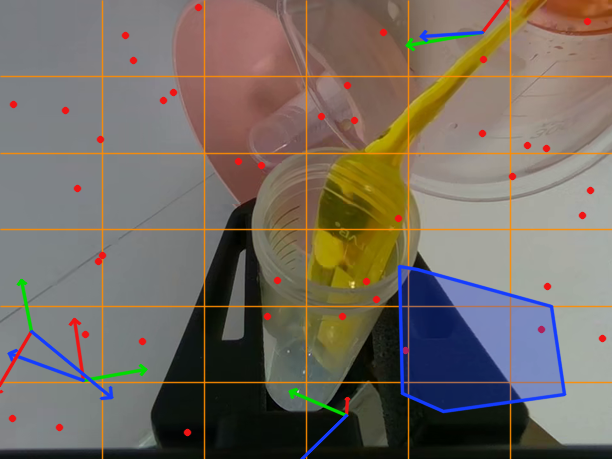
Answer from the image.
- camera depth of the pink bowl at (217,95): 0.255 metres.
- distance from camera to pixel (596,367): 0.257 metres.
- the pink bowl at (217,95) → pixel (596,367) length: 0.283 metres.
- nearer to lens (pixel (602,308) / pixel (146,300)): Pixel (602,308).
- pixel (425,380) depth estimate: 0.071 metres.
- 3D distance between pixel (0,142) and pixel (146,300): 0.267 metres.
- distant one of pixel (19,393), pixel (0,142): Pixel (19,393).
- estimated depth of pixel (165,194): 0.392 metres.
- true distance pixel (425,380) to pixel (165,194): 0.362 metres.
